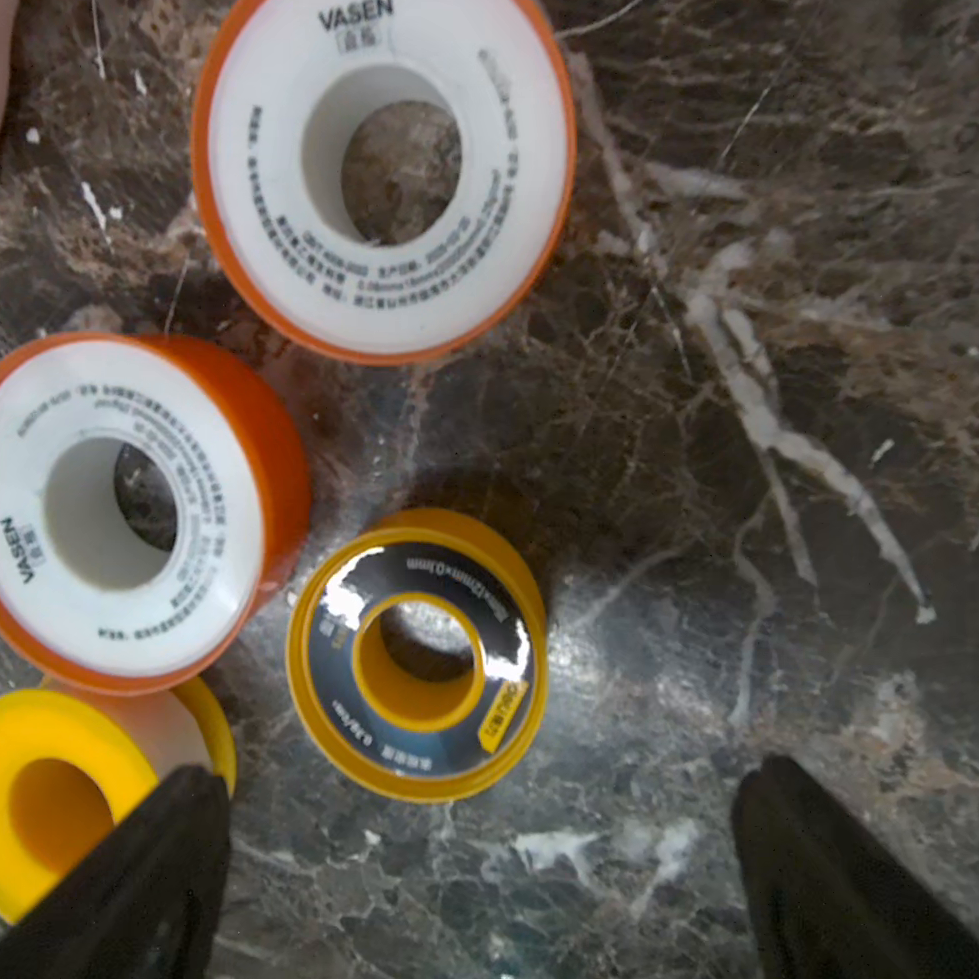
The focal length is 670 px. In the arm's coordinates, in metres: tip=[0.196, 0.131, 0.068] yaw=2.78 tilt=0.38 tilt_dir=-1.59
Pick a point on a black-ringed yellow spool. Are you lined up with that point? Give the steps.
Black-ringed yellow spool: pixel (428, 739)
Where the gripper would land: (514, 652)
Gap right in the image: about -0.018 m
Gap up in the image: about -0.020 m
Image right, in the arm's axes = (cos(yaw), sin(yaw)) = (cos(2.78), sin(2.78)) = (-0.935, 0.354)
Image up, in the arm's axes = (-sin(yaw), cos(yaw)) = (-0.354, -0.935)
Move = gap right * image right + gap up * image up = -0.018 * (-0.935, 0.354) + (-0.020) * (-0.354, -0.935) = (0.024, 0.012) m
New position = tip + move = (0.196, 0.131) + (0.024, 0.012) = (0.220, 0.143) m
Distance to move = sqrt(0.024^2 + 0.012^2) = 0.027 m
Lined up (within 0.02 m)? 0.027 >= 0.02, so no
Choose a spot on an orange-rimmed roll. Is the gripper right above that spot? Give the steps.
Orange-rimmed roll: pixel (121, 614)
Where the gripper would land: (514, 652)
Gap right in the image: about -0.084 m
Gap up in the image: about 0.005 m
Image right, in the arm's axes = (cos(yaw), sin(yaw)) = (cos(2.78), sin(2.78)) = (-0.935, 0.354)
Image up, in the arm's axes = (-sin(yaw), cos(yaw)) = (-0.354, -0.935)
Move = gap right * image right + gap up * image up = -0.084 * (-0.935, 0.354) + 0.005 * (-0.354, -0.935) = (0.077, -0.034) m
New position = tip + move = (0.196, 0.131) + (0.077, -0.034) = (0.273, 0.097) m
Distance to move = sqrt(0.077^2 + (-0.034)^2) = 0.084 m
Lined up (within 0.02 m)? 0.084 >= 0.02, so no
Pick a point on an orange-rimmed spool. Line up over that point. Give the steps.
Orange-rimmed spool: pixel (381, 14)
Where the gripper would land: (514, 652)
Gap right in the image: about -0.024 m
Gap up in the image: about 0.114 m
Image right, in the arm's axes = (cos(yaw), sin(yaw)) = (cos(2.78), sin(2.78)) = (-0.935, 0.354)
Image up, in the arm's axes = (-sin(yaw), cos(yaw)) = (-0.354, -0.935)
Move = gap right * image right + gap up * image up = -0.024 * (-0.935, 0.354) + 0.114 * (-0.354, -0.935) = (-0.018, -0.115) m
New position = tip + move = (0.196, 0.131) + (-0.018, -0.115) = (0.178, 0.016) m
Distance to move = sqrt((-0.018)^2 + (-0.115)^2) = 0.116 m
Lined up before the move (within 0.02 m)? 0.116 >= 0.02, so no
